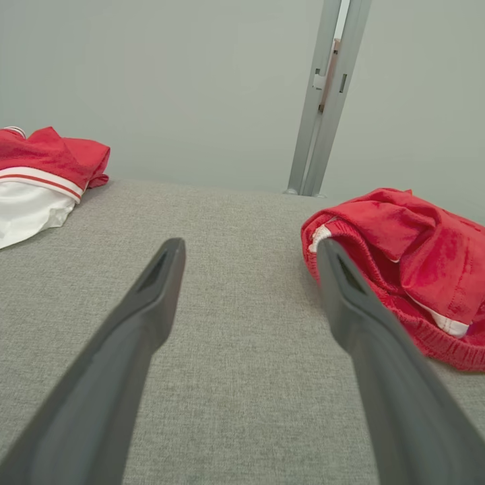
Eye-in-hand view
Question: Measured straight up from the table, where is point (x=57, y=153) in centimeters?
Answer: approx. 5.0 cm

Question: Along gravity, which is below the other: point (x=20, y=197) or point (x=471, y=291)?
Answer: point (x=20, y=197)

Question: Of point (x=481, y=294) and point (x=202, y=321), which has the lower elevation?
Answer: point (x=202, y=321)

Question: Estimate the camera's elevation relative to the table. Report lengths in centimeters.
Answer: approx. 19.7 cm

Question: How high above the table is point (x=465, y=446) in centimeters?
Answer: approx. 14.5 cm

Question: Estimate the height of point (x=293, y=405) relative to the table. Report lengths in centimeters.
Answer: approx. 0.0 cm

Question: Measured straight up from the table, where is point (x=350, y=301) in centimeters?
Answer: approx. 14.0 cm

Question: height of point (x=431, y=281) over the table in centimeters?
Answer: approx. 3.7 cm

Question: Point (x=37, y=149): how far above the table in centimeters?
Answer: approx. 5.4 cm

